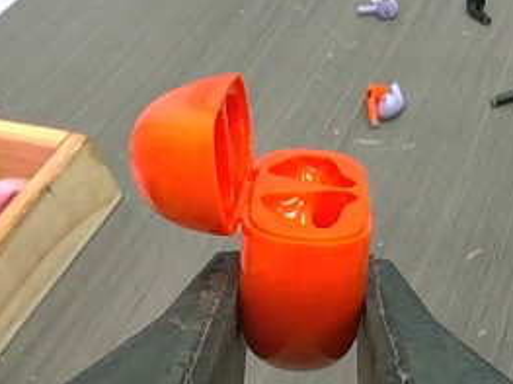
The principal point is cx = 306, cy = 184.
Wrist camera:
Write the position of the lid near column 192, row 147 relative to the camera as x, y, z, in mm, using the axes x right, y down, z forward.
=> [-17, -6, 115]
